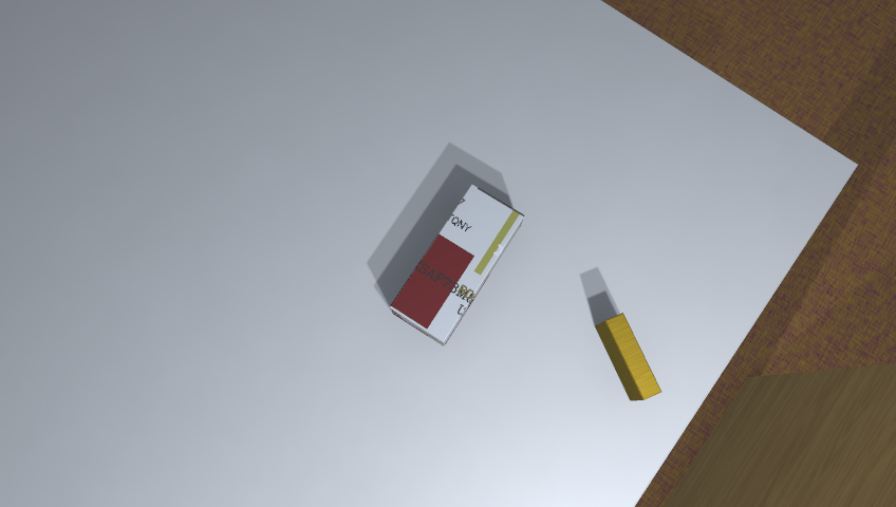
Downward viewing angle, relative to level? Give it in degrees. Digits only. 76
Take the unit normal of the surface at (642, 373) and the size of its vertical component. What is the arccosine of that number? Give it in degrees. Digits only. 0
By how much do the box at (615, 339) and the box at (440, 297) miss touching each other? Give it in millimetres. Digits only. 100
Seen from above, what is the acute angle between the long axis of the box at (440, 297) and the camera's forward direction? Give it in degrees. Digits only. 34
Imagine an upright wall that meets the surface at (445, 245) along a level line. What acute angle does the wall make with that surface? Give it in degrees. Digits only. 90
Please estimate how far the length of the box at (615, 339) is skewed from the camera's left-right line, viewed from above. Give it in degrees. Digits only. 67
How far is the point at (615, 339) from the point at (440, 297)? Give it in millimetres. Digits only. 145
